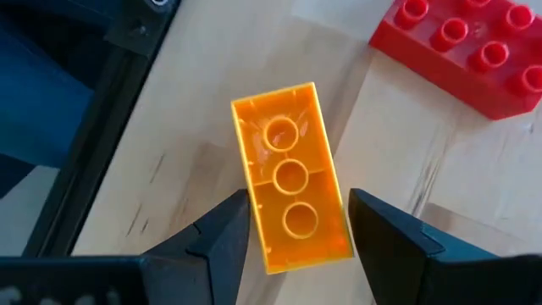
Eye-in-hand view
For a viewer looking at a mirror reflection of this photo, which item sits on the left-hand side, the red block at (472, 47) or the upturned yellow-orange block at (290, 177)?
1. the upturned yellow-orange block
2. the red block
2.
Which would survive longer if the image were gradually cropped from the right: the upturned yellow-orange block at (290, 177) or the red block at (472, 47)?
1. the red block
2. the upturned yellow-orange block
2.
